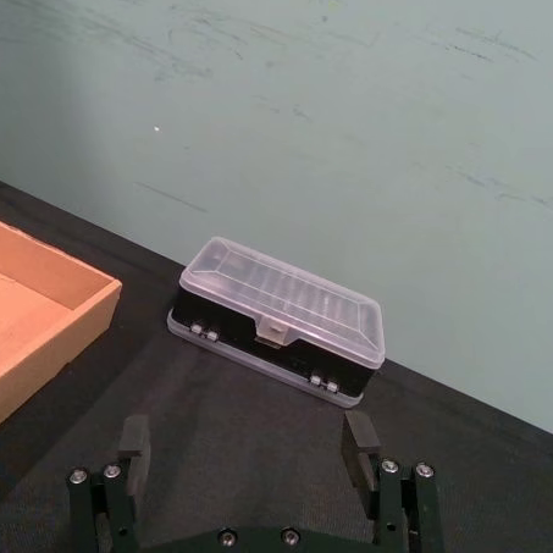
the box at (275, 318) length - 6in.
